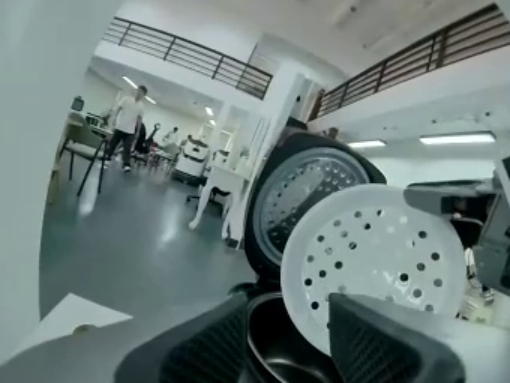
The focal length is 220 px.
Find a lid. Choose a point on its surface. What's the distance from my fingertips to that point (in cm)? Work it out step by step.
Where the fingertips would meet: pixel (304, 291), depth ≈ 11.0 cm
Lid: pixel (308, 167), depth ≈ 36.7 cm
Ahead = object depth − fingertip depth = 36.7 − 11.0 = 25.7 cm
Right of the fingertips ≈ 2.3 cm
Down from the fingertips ≈ -8.6 cm
Distance = √(ahead² + right² + down²) = √(25.7² + 2.3² + (-8.6)²) = 27.2 cm
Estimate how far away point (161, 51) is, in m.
4.759
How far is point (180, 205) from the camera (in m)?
3.163
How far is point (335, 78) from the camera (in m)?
6.234
